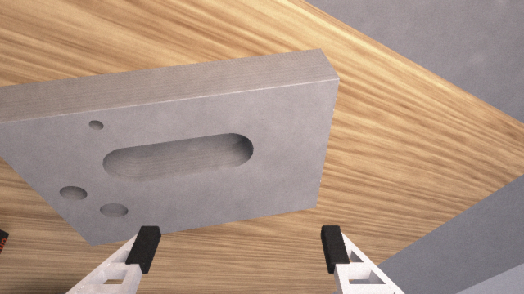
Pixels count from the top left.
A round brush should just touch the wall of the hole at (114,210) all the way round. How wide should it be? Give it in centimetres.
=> 2
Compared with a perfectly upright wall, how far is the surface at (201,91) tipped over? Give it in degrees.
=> 0
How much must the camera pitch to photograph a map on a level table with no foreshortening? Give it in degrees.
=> 47
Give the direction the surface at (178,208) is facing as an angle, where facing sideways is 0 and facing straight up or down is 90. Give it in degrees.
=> 90
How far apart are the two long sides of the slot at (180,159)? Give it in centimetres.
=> 3
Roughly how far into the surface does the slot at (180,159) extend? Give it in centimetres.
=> 2
